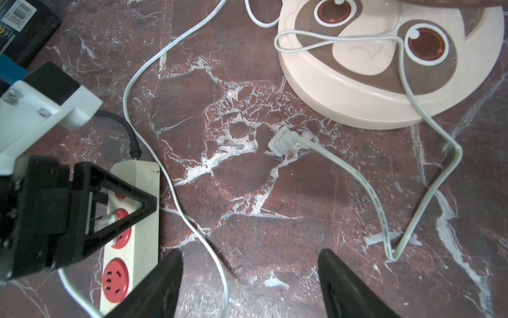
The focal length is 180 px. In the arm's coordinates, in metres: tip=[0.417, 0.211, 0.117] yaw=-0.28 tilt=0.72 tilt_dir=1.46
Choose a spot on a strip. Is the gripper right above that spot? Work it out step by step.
Strip: at (143, 220)
Where the gripper would land: (265, 232)
Offset right in the image ≈ -0.124 m
Offset up in the image ≈ 0.011 m
Image right, in the arm's axes = (cos(yaw), sin(yaw)) = (cos(-0.28), sin(-0.28)) = (0.961, -0.276)
Image up, in the arm's axes = (-sin(yaw), cos(yaw)) = (0.276, 0.961)
Move = offset right * image right + offset up * image up = -0.124 * (0.961, -0.276) + 0.011 * (0.276, 0.961) = (-0.116, 0.045) m
Target = tip + move = (0.417, 0.211) + (-0.116, 0.045) = (0.301, 0.256) m
Distance to move = sqrt((-0.116)^2 + 0.045^2) = 0.124 m
Lined up (within 0.02 m)? 0.124 >= 0.02, so no
